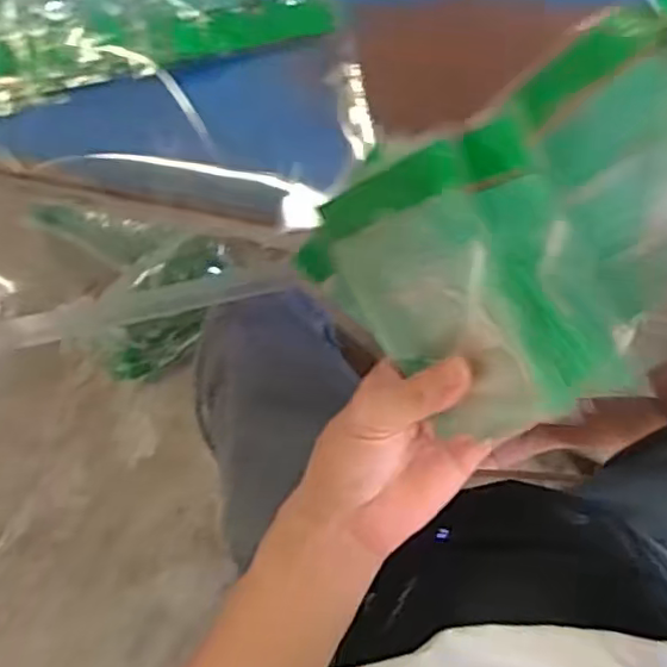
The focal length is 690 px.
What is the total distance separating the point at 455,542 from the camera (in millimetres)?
527

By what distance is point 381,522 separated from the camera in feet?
1.227

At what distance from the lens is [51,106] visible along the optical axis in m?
0.463

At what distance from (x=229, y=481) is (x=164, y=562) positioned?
0.581 m

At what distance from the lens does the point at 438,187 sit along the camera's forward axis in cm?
29.0

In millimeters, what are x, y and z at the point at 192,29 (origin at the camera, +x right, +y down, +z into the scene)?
(-82, -188, 420)

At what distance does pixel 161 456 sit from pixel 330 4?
948 millimetres

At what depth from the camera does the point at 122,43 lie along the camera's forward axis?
0.438m

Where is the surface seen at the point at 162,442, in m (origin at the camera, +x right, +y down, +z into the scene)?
(-0.260, 0.162, 1.245)

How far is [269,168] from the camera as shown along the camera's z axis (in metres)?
0.454

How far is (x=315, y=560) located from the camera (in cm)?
39.4

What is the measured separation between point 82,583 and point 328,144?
1.027 m

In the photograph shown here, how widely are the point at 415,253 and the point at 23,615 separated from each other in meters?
1.214

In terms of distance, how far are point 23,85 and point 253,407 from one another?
35.1cm

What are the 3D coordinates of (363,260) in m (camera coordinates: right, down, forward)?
(0.018, -0.039, 0.345)

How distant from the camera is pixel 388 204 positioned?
1.022 ft

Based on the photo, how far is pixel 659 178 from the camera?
288 mm
